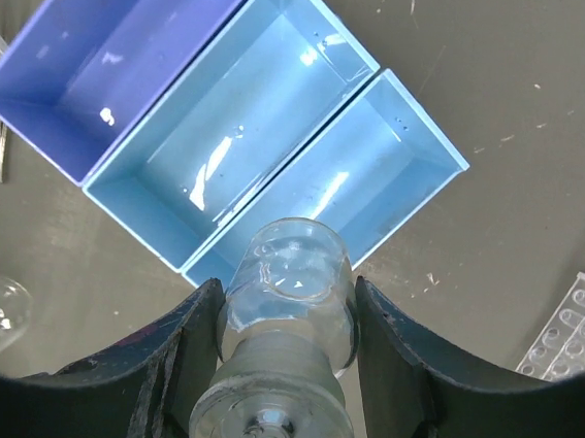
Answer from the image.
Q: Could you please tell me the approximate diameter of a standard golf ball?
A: About 43 millimetres
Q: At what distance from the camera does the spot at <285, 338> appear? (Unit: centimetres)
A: 10.2
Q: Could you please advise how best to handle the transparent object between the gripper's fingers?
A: Hold it gently but securely by its sides and set it down slowly, as it may be fragile.
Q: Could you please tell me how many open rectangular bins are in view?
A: Three bins
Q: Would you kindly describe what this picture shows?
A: A black gripper holds a clear, glassy object over a grey-brown surface with one purple and two light blue open bins, plus a clear rack with round holes at the right edge.
